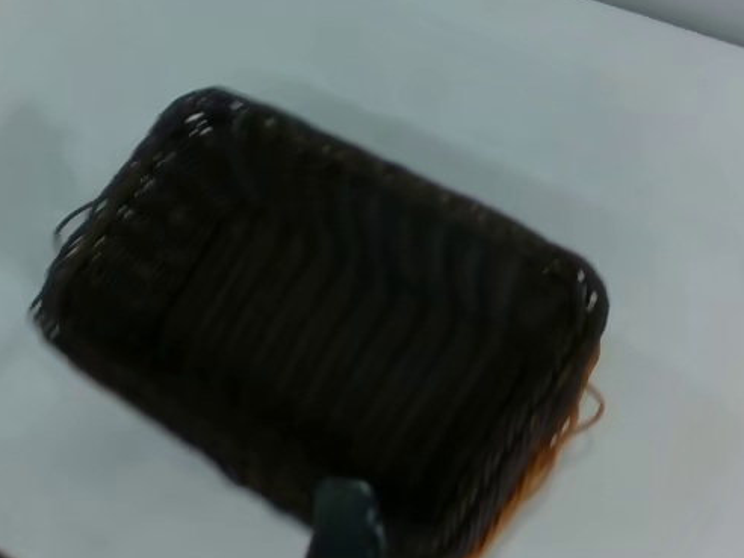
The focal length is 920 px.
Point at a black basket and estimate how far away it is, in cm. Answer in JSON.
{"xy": [337, 330], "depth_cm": 64.1}
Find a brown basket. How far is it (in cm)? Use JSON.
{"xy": [549, 455], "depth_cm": 51.3}
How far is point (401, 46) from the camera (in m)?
0.754
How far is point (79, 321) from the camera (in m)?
0.595
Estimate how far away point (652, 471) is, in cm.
58.9
